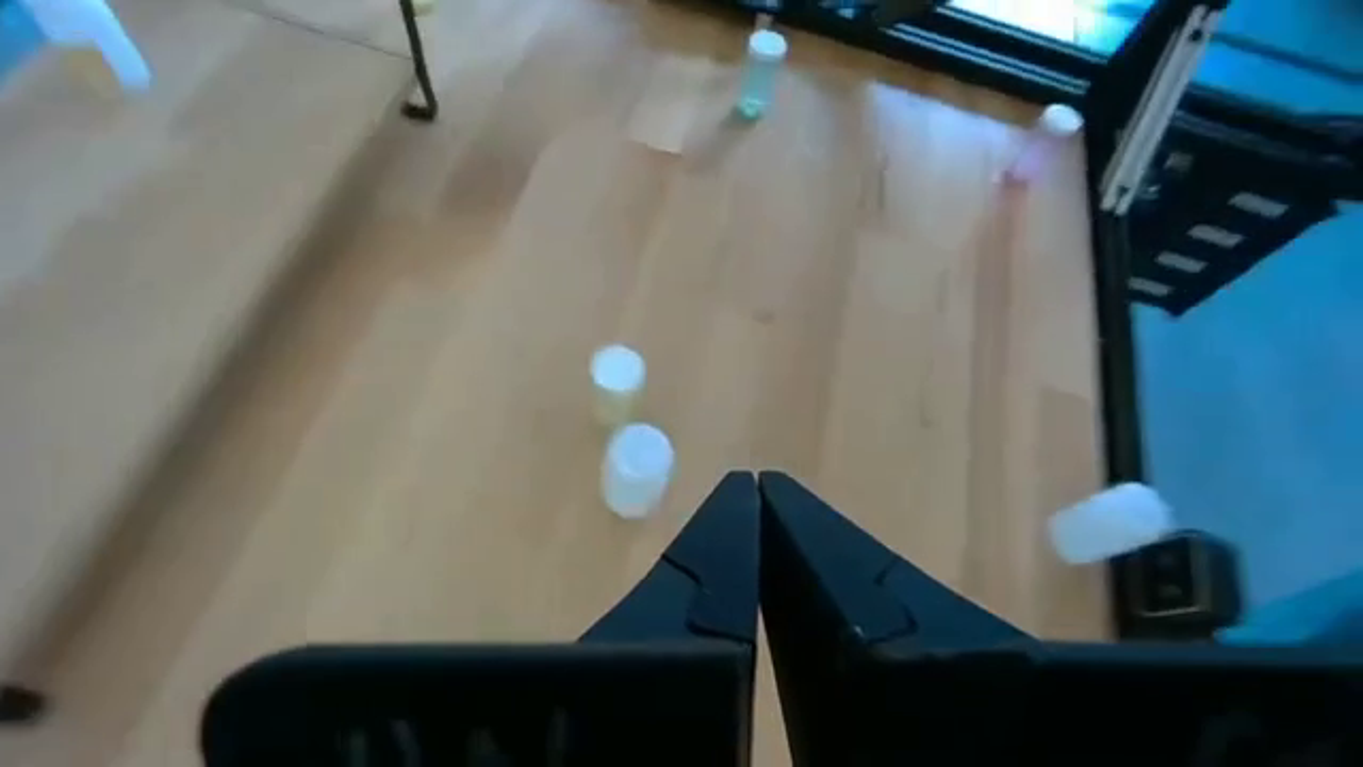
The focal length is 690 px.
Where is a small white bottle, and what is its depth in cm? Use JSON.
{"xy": [635, 467], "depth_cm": 33.1}
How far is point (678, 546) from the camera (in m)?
0.078
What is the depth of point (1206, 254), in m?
0.742
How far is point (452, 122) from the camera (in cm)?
49.2
